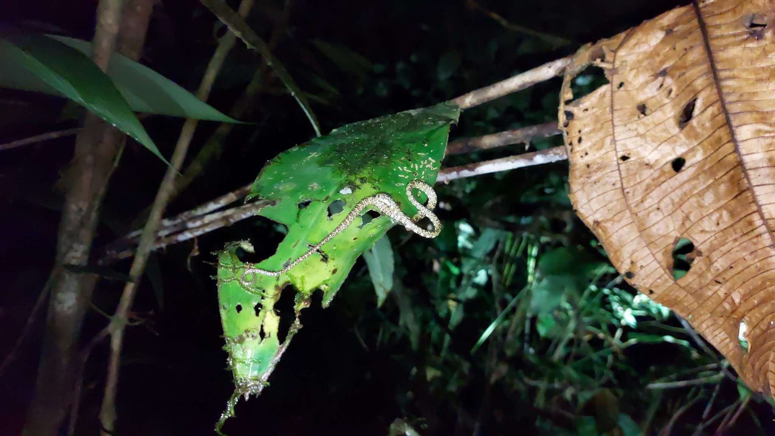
<question>Determine whether the green leaf at column 311, row 221 is positioned farther from the camera than the narrow green leaf at column 150, row 87. Yes or no?</question>
<answer>No.</answer>
<question>Determine whether the snake body coil at column 384, row 209 is positioned farther from the camera than the thin branch at column 241, row 212. Yes or no?</question>
<answer>No.</answer>
<question>Determine whether the point at column 85, row 1 is positioned farther from the camera than the point at column 637, row 87. Yes or no?</question>
<answer>Yes.</answer>
<question>Estimate the distance from the camera to the point at column 656, row 207.</question>
<answer>Roughly 34.3 centimetres.</answer>
<question>How far does the camera sit from the point at column 725, row 5?</question>
<answer>Roughly 31.2 centimetres.</answer>
<question>need distance the narrow green leaf at column 150, row 87 to the thin branch at column 241, row 212</question>
<answer>Roughly 15.3 centimetres.</answer>
